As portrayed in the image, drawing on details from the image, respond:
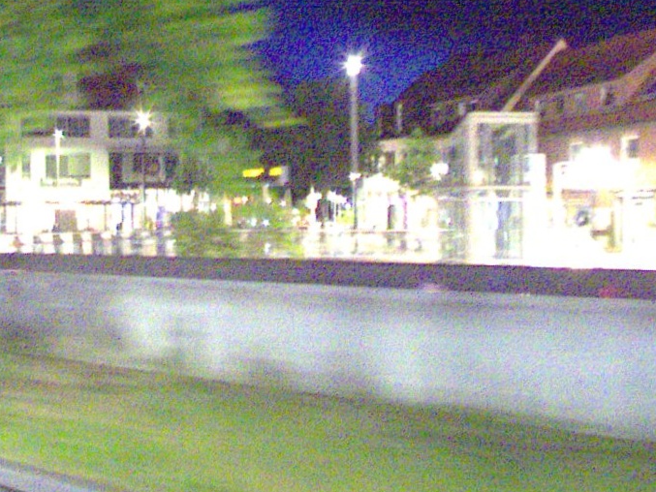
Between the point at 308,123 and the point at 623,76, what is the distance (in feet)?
54.7

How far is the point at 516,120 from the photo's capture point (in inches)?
1293

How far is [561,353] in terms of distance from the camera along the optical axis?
21.8ft

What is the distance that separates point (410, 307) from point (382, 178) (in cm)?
6617

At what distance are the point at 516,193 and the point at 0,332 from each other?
82.1 feet

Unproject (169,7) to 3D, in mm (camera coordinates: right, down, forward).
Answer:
(-1212, -1769, 7224)

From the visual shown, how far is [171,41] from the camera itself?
6.91m

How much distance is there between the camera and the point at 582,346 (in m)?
6.59

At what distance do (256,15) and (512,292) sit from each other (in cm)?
333

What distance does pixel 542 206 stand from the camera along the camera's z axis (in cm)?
3666

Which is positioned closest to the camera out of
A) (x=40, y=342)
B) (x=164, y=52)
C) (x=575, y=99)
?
(x=164, y=52)

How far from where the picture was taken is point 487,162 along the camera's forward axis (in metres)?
32.2

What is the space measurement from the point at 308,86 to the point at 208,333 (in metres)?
50.5

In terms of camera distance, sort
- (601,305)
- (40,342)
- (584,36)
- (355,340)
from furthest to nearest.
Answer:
(584,36)
(40,342)
(355,340)
(601,305)

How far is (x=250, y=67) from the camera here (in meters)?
7.90

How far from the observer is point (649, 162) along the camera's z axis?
45.9m

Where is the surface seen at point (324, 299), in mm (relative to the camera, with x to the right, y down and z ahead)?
(-51, 404, 7597)

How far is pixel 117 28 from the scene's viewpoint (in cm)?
733

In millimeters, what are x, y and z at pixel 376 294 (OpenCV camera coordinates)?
(334, 349, 7342)

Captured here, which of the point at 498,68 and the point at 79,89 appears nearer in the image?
the point at 79,89

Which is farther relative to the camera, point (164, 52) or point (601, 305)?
point (164, 52)

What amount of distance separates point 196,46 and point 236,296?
6.74 ft
